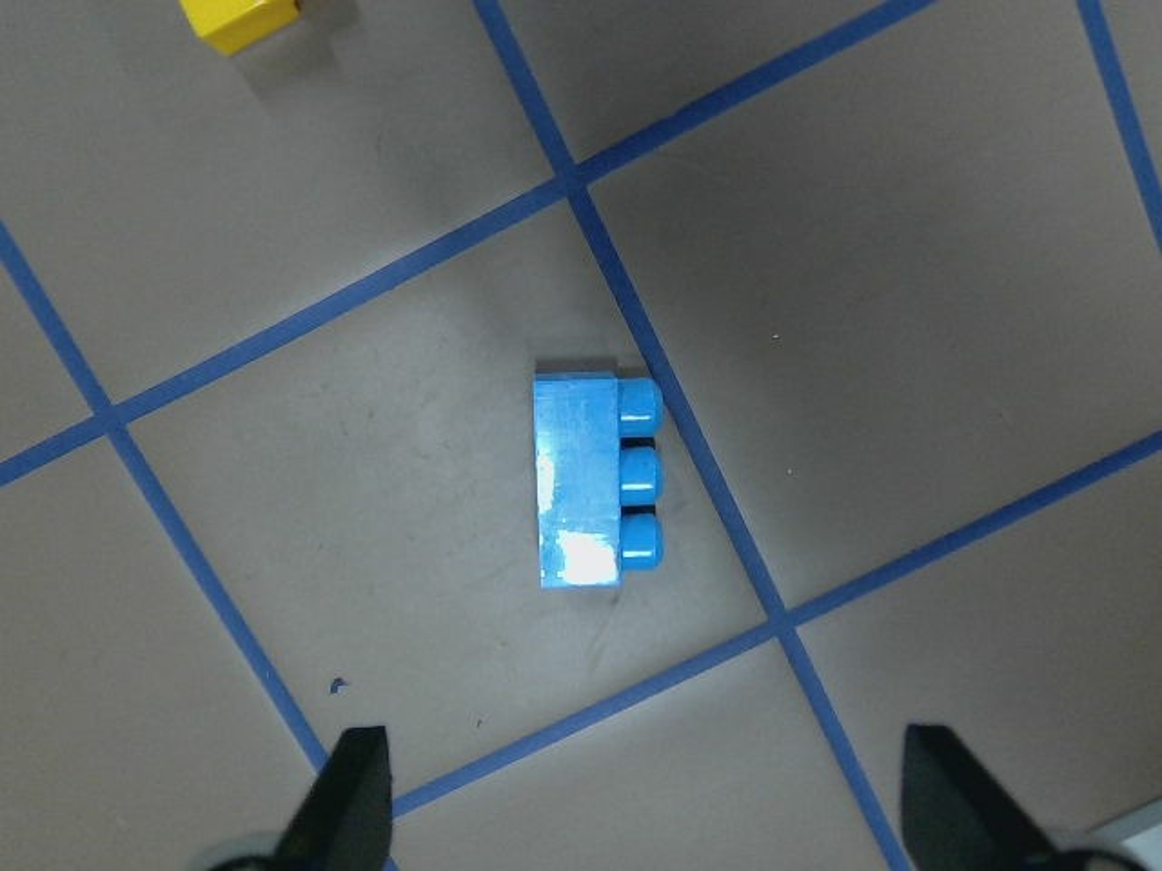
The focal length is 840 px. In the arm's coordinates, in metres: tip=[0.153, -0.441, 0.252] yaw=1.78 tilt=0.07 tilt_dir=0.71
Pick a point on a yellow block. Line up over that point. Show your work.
Yellow block: pixel (227, 28)
Going straight down, the gripper lands at: (600, 482)
Offset right in the image ≈ -0.146 m
Offset up in the image ≈ 0.192 m
Image right, in the arm's axes = (cos(yaw), sin(yaw)) = (cos(1.78), sin(1.78)) = (-0.208, 0.978)
Image up, in the arm's axes = (-sin(yaw), cos(yaw)) = (-0.978, -0.208)
Move = offset right × image right + offset up × image up = -0.146 × (-0.208, 0.978) + 0.192 × (-0.978, -0.208) = (-0.157, -0.183) m
Target = tip + move = (0.153, -0.441) + (-0.157, -0.183) = (-0.004, -0.624) m
Distance to move = √((-0.157)² + (-0.183)²) = 0.241 m
Already lined up (within 0.02 m)? 0.241 ≥ 0.02, so no
